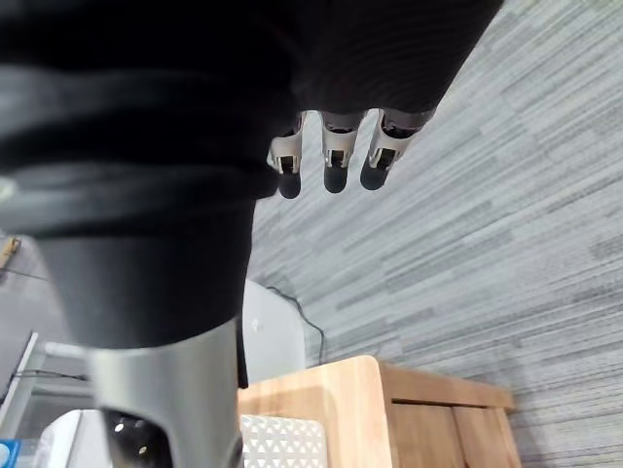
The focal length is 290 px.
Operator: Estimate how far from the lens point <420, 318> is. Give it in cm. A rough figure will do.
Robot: 76
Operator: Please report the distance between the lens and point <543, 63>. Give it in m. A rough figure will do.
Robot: 0.75
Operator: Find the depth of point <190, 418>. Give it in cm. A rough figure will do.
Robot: 6
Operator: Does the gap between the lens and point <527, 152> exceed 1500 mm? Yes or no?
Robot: No
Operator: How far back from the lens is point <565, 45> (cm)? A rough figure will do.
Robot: 72
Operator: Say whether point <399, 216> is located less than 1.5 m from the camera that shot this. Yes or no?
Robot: Yes
